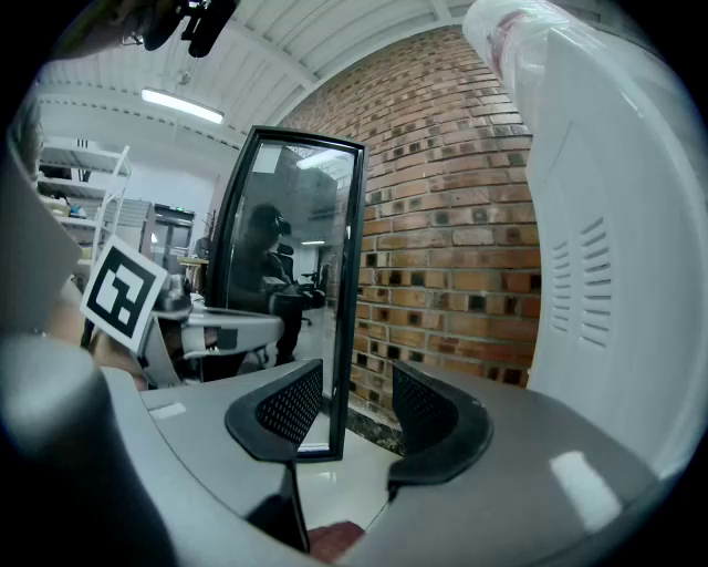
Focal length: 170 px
the point at (334,133) distance from viewpoint: 78 cm
the point at (425,172) distance from lens: 48 cm
point-to-point distance the point at (386,249)–the point at (278,320): 44 cm
distance from the point at (309,334) to the point at (334,133): 105 cm
